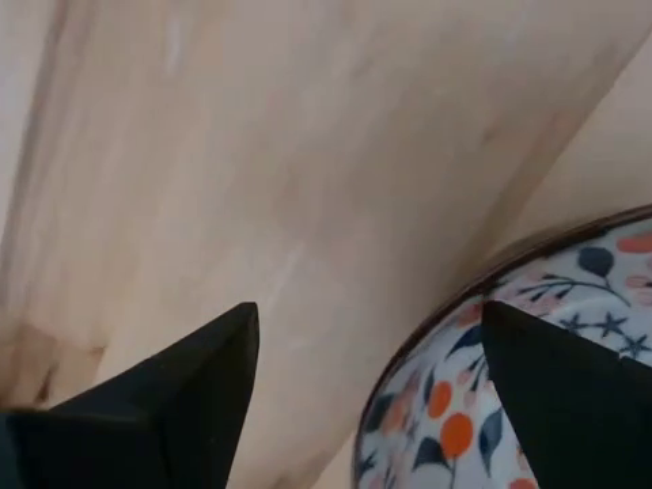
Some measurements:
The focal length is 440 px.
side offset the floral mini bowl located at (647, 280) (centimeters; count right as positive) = 6.5
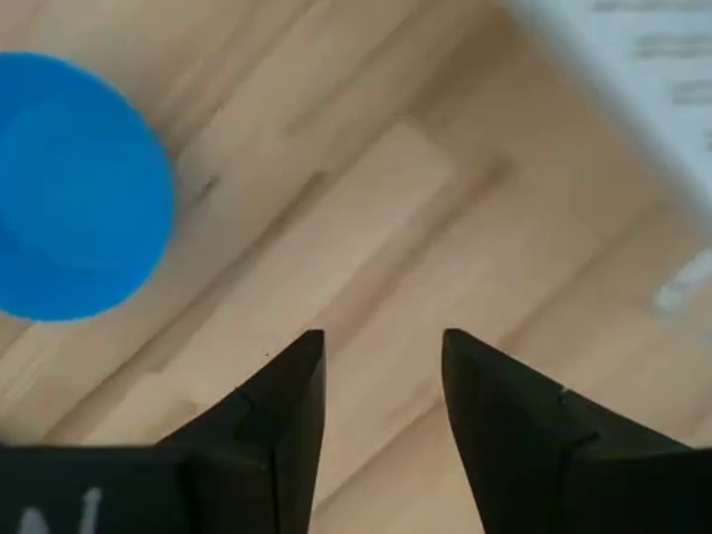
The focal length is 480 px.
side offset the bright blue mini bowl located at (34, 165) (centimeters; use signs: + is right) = -17.3
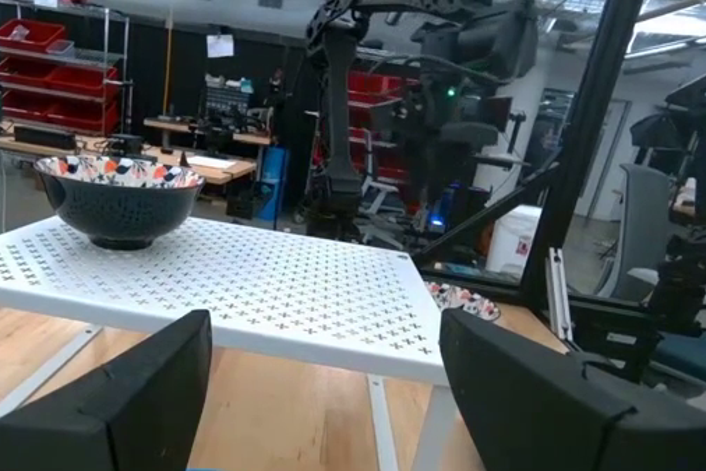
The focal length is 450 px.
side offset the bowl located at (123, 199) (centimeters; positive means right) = -11.8
